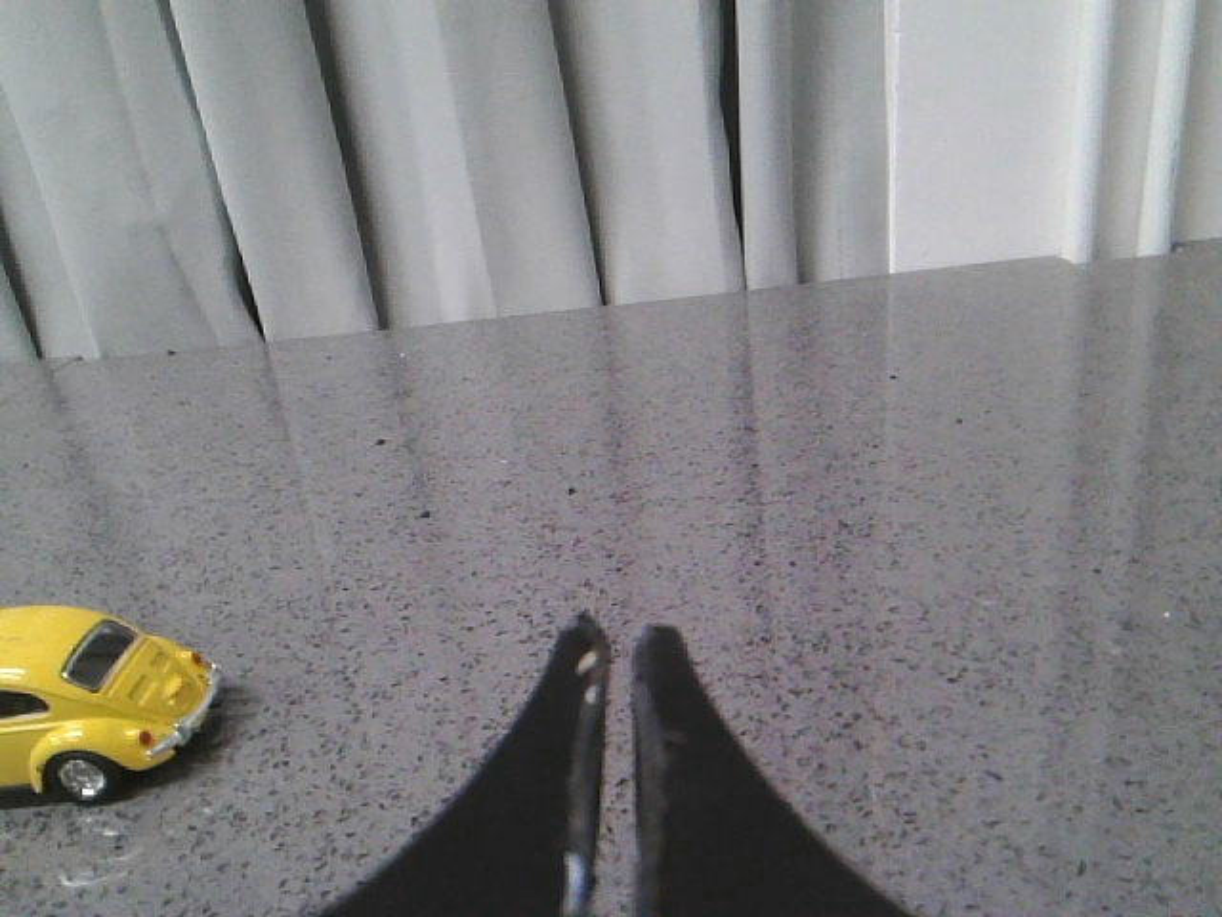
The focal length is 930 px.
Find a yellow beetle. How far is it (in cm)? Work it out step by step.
Position in the image: (100, 696)
Edges: (109, 616), (109, 797)
Apparent span = 797 - 616 = 181 px
Actual span ~ 4.9 cm
Depth = focal length * actual span / apparent span = 930 * 4.9 / 181 = 25.2 cm
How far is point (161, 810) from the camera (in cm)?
24.3
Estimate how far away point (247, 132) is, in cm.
60.1
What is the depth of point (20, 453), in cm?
50.1
